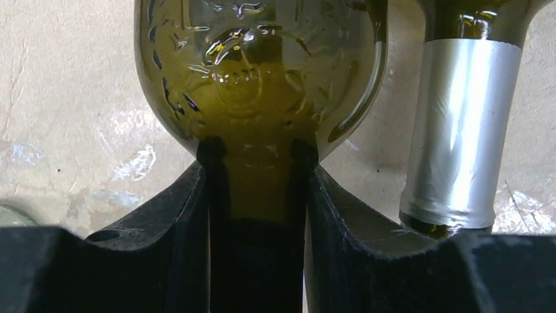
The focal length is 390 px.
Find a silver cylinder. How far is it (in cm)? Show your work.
Position in the image: (470, 67)
Edge pixels: (444, 225), (474, 39)
Size in the image = sqrt((474 - 444)**2 + (225 - 39)**2) = 188 px
Actual size ~ 5.8 cm
Depth = focal length * actual size / size in the image = 390 * 5.8 / 188 = 12.0 cm
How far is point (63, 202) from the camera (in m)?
0.23
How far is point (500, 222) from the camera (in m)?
0.17
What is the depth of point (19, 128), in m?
0.23
